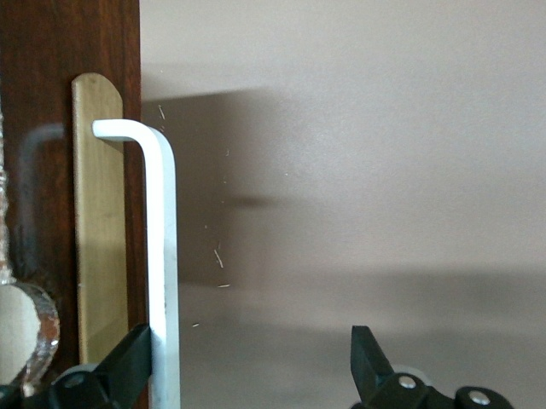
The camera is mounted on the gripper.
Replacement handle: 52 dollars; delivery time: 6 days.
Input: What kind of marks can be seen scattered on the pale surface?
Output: small light scratches
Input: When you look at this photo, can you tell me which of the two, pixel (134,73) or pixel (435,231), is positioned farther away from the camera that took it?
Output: pixel (435,231)
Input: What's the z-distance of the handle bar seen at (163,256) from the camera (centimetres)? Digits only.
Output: 13.2
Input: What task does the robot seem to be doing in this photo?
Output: opening a door
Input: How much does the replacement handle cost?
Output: The replacement handle costs 52 dollars.
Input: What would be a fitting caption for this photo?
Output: A gripper reaches toward a white handle mounted on a dark wooden edge.
